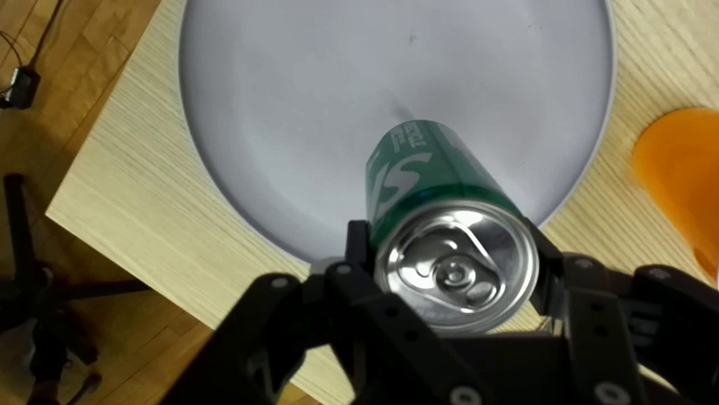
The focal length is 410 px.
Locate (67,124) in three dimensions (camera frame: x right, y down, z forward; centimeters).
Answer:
(-81.7, -20.2, 113.2)

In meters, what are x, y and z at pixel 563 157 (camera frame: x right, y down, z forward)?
(0.128, -0.026, 0.262)

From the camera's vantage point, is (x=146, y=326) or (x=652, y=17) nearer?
(x=652, y=17)

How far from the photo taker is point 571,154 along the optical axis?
0.850ft

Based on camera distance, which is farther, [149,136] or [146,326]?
[146,326]

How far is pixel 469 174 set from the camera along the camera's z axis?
0.491ft

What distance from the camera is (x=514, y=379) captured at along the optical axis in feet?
0.267

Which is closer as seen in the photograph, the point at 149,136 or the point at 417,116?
the point at 417,116

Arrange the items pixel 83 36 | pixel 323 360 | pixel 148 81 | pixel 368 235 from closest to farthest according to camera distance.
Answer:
pixel 368 235, pixel 148 81, pixel 323 360, pixel 83 36

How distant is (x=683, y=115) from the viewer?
0.781 ft

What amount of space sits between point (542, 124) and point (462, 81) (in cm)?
5.8

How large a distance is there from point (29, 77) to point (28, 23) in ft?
0.433

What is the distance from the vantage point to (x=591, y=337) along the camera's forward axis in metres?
0.083

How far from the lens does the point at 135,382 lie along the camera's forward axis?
1.592 metres

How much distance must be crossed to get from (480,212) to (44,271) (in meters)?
1.640

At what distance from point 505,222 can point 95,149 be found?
30.8 centimetres

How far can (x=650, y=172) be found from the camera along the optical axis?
23.9 centimetres

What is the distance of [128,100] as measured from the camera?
0.289 meters

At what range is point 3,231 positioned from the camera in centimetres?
132.2

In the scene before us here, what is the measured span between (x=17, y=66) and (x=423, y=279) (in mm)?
1368

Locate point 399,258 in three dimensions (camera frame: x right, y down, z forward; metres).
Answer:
(0.012, 0.021, 0.139)

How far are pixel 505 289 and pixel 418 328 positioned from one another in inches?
2.50

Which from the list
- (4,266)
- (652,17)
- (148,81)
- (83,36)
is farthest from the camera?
(4,266)
